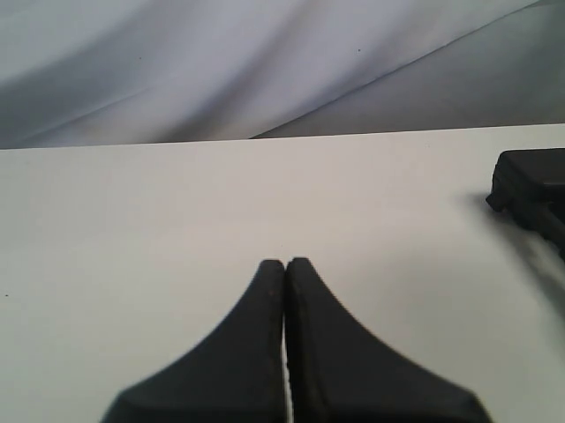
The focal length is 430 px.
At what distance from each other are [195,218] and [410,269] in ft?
0.790

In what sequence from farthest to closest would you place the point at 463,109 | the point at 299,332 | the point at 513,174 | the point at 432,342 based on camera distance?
the point at 463,109 > the point at 513,174 > the point at 432,342 > the point at 299,332

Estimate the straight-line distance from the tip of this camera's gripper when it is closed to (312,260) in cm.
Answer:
30.7

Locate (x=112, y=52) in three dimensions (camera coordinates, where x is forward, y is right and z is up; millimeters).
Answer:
(858, -330, 274)

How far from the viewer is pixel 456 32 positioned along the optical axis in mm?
859

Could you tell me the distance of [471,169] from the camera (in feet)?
1.839

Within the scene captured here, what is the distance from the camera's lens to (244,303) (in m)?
0.090

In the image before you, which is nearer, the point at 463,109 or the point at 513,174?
the point at 513,174

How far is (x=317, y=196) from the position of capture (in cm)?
52.6

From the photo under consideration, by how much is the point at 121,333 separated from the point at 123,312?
2.4 cm

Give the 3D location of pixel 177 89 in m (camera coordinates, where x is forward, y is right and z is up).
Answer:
(0.901, -0.215, 0.213)

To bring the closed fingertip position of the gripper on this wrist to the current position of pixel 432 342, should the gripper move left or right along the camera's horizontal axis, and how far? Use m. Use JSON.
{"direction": "right", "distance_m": 0.114}

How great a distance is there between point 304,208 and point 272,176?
0.292 feet

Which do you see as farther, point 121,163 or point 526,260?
point 121,163

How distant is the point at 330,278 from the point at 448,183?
8.89 inches

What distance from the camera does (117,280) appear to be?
41.5cm

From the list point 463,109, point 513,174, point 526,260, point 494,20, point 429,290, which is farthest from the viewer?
point 463,109

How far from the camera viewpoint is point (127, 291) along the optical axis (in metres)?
0.402

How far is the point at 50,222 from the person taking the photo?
19.96 inches

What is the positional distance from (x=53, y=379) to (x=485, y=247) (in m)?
0.392

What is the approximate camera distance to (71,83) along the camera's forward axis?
0.892 m

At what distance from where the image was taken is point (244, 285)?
399 millimetres

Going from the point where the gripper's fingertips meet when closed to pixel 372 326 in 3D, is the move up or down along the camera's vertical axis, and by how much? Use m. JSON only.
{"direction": "down", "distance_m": 0.077}

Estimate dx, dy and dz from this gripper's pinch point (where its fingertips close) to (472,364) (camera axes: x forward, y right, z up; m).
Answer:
(0.198, 0.137, -0.093)

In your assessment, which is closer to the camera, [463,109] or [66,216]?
[66,216]

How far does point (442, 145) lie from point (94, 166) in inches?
19.59

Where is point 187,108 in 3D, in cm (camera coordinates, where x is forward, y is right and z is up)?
(92.6, -19.9, 17.7)
